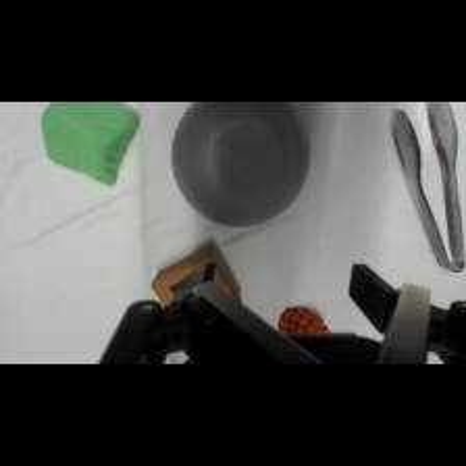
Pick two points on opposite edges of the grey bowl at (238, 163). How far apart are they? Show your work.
Physical size ≈ 15.4 cm
Edges: (173, 164), (308, 164)
Apparent size = 308 − 173 = 135 px
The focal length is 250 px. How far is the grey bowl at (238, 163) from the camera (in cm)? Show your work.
Distance from the camera = focal length × physical size / apparent size = 250 × 15.4 / 135 = 28.5 cm
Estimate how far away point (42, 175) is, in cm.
32.6
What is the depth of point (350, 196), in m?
0.34
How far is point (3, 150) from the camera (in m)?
0.32
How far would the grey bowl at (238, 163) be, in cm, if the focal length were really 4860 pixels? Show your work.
Distance from the camera = focal length × physical size / apparent size = 4860 × 15.4 / 135 = 554.4 cm
